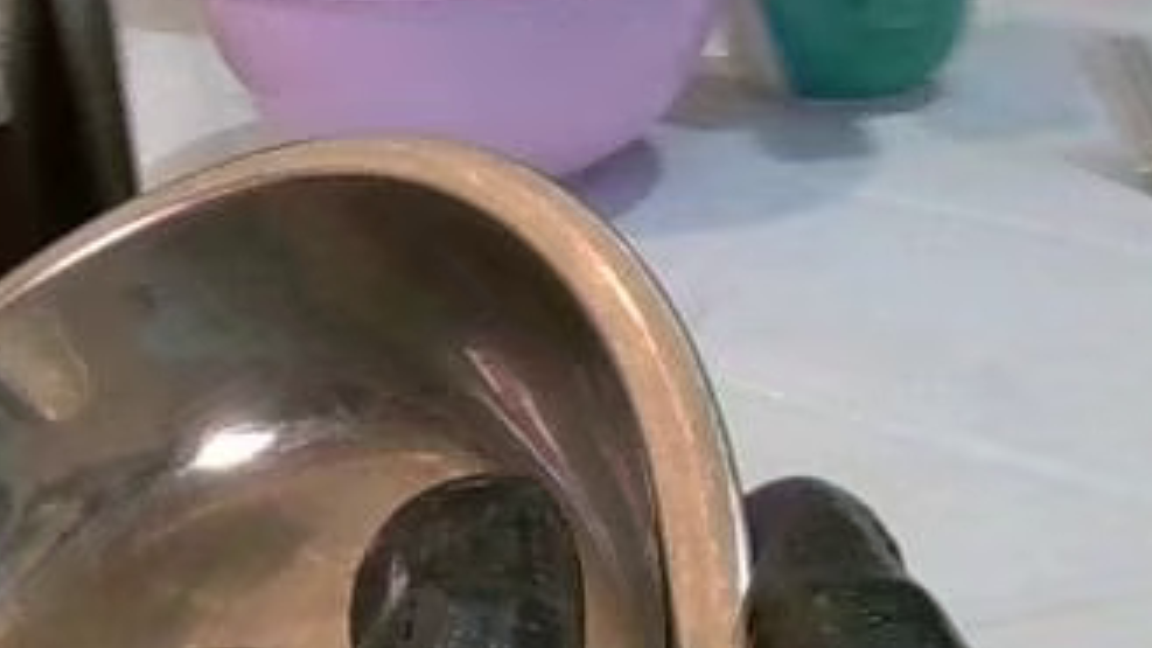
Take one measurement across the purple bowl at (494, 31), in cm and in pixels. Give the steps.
Physical size ~ 12.3 cm
Edges: (211, 31), (709, 31)
Size in the image = 709 - 211 = 498 px
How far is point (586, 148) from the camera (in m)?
0.355
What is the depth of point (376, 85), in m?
0.334
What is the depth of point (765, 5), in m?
0.427
